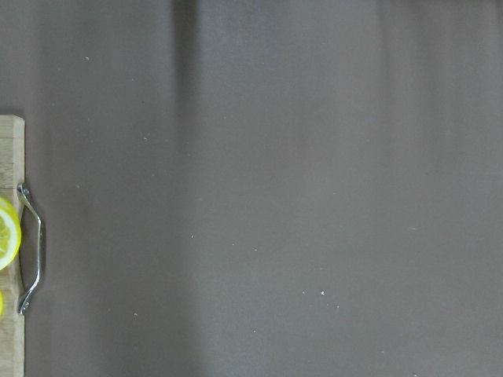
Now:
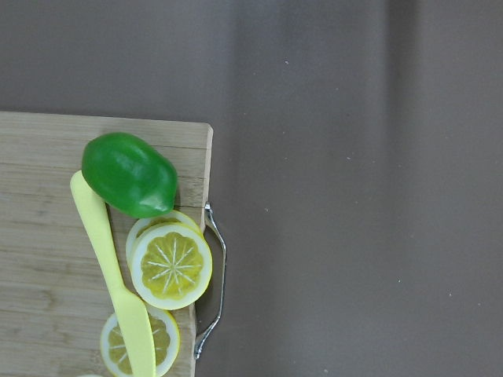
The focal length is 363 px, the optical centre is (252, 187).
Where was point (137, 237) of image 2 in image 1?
out of view
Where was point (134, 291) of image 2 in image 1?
out of view
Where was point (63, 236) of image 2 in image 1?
out of view
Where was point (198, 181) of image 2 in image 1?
[8, 165]
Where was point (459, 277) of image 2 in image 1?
[239, 229]
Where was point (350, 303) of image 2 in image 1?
[153, 258]
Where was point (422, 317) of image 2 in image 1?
[211, 264]
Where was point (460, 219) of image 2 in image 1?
[238, 183]
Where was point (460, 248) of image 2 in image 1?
[239, 206]
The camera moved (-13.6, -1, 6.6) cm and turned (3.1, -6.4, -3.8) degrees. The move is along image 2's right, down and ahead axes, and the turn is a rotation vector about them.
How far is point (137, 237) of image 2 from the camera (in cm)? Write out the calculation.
Same point in image 1: out of view, so can't triangulate
Estimated depth ≈ 26.6 cm
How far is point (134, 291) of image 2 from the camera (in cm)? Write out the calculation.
Same point in image 1: out of view, so can't triangulate
Estimated depth ≈ 26.7 cm
